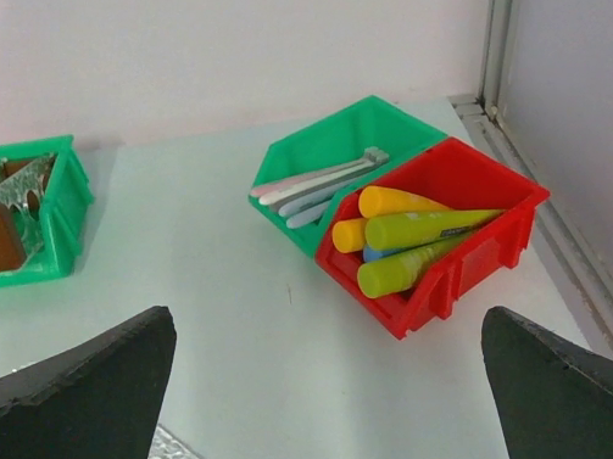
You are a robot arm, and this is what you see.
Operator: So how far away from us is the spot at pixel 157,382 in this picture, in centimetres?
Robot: 13.7cm
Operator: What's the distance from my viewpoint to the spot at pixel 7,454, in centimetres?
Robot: 7.3cm
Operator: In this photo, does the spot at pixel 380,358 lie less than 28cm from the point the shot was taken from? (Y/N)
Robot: N
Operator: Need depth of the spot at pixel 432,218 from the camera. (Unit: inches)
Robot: 17.2in
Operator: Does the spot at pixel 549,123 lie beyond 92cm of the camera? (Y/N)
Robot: N
